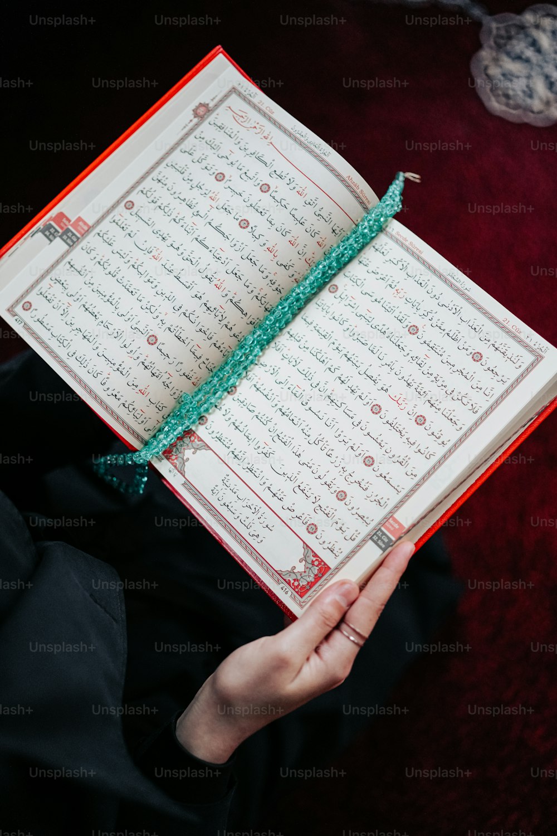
Prompt: Tell me the distance from the viewpoint to the bead tassel.
(1) 23.1cm
(2) 90.6cm
(3) 45.8cm
(4) 179.3cm
Response: 3

Prompt: Can you tell me whether point (225, 704) or point (48, 486) is closer to the camera?
(1) point (48, 486)
(2) point (225, 704)
Response: 2

Prompt: Kindly provide the distance between the bead tassel at (255, 342) and point (15, 254).
(1) 29.6cm
(2) 14.5cm
(3) 7.1cm
Response: 2

Prompt: Could you tell me how far apart point (48, 486) and point (225, 704) really are?
(1) 18.7cm
(2) 138.7cm
(3) 36.4cm
(4) 71.1cm
Response: 1

Prompt: How far off is point (15, 254) from whoever took this picture?
(1) 95.0cm
(2) 193.2cm
(3) 46.7cm
Response: 3

Prompt: What's the distance to point (88, 369) from the camera position?
(1) 46.3cm
(2) 22.5cm
(3) 95.2cm
(4) 11.0cm
Response: 1

